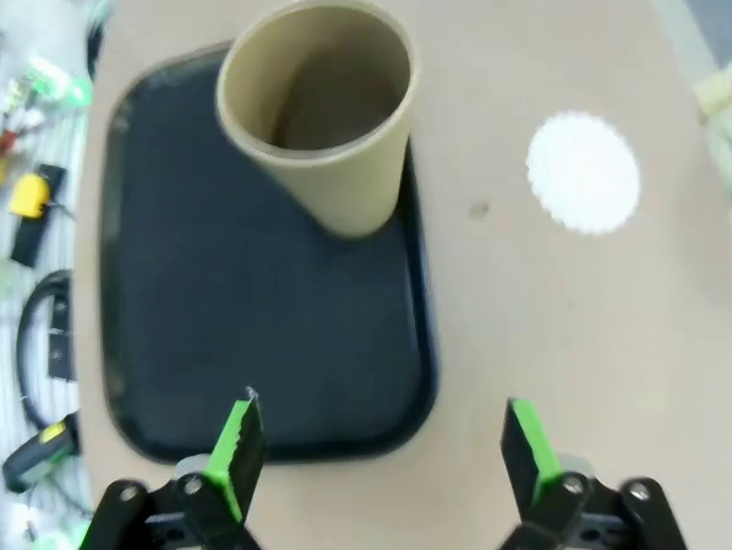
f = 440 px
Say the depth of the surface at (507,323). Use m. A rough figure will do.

0.31

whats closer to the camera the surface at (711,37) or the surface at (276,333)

surface at (276,333)

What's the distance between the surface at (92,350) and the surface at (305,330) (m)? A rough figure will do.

0.20

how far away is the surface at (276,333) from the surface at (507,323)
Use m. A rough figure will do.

0.17

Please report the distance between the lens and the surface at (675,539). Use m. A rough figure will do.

0.07

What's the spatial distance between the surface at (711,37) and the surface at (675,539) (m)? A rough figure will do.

2.04

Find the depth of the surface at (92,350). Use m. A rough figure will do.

0.33

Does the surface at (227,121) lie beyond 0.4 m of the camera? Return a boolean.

false

